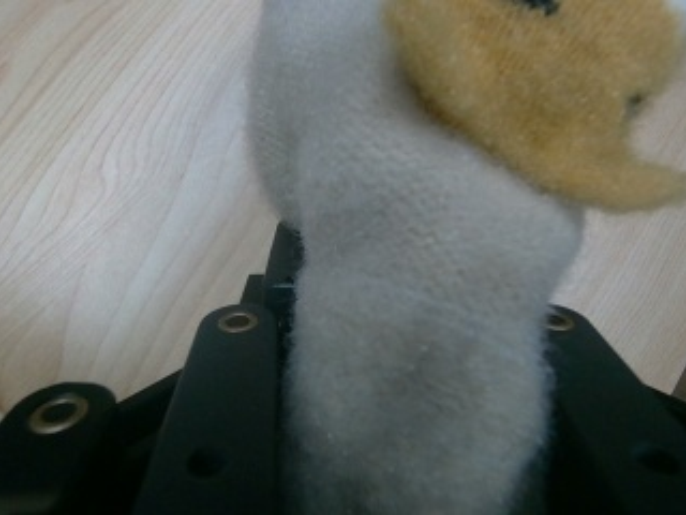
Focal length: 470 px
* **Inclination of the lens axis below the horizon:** 78°
